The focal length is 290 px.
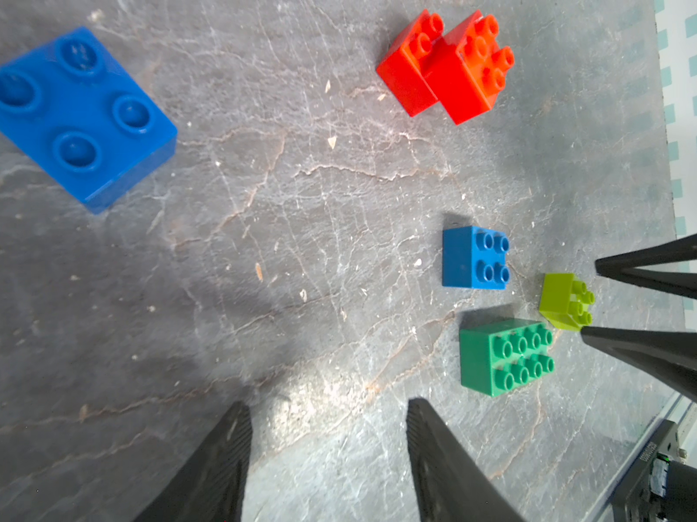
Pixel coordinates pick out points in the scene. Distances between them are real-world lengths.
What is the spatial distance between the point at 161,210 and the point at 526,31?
31.0 centimetres

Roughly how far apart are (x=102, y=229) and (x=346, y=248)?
0.092 m

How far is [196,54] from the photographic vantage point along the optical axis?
102 mm

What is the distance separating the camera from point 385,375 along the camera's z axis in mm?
149

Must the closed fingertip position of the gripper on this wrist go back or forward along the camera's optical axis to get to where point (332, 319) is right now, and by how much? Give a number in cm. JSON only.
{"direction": "forward", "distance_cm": 3.6}

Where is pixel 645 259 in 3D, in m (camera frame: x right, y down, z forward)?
(0.196, -0.002, 0.210)

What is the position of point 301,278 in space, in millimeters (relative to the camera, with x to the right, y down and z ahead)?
(-20, 7, 124)

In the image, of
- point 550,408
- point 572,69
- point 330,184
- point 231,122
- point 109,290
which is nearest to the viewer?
point 109,290

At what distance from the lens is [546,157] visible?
0.262m

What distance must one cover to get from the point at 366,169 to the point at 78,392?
13.6 cm

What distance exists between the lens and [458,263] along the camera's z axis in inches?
6.65

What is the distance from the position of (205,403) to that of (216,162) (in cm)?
8.2

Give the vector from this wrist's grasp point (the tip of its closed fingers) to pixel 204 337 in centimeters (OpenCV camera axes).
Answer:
(-4.4, -2.3, 0.5)

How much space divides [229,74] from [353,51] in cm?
6.8

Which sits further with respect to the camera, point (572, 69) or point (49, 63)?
point (572, 69)

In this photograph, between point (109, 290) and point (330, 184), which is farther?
point (330, 184)

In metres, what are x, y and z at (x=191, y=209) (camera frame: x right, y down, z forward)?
(-0.056, -0.017, 0.100)

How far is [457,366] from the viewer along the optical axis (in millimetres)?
182

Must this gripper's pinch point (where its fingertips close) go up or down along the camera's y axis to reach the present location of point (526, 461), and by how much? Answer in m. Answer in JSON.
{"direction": "down", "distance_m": 0.085}

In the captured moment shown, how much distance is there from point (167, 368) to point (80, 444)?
0.092ft

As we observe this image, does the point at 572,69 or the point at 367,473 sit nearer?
the point at 367,473

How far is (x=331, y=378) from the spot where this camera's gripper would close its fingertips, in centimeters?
3.4

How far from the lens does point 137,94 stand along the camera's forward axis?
2.98 inches

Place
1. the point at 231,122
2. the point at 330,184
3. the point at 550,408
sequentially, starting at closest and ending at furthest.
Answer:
the point at 231,122, the point at 330,184, the point at 550,408

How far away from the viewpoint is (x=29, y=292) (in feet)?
0.245

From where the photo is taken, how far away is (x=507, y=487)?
0.677ft

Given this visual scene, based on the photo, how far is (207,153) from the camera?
103mm
